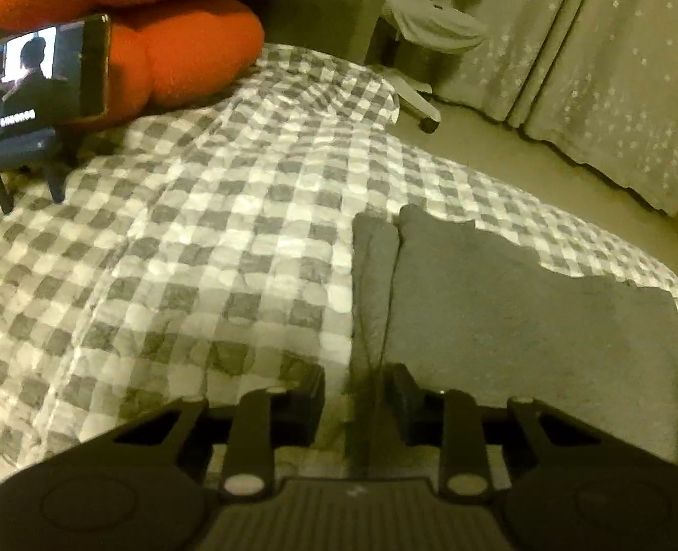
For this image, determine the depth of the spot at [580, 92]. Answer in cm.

about 138.1 cm

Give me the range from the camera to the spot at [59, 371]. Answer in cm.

about 15.5 cm

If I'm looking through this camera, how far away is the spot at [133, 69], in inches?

about 10.7 in

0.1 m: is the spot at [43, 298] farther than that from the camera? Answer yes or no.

yes

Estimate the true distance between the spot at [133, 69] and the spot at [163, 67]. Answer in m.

about 0.034 m

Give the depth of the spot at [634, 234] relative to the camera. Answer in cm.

about 136.3 cm

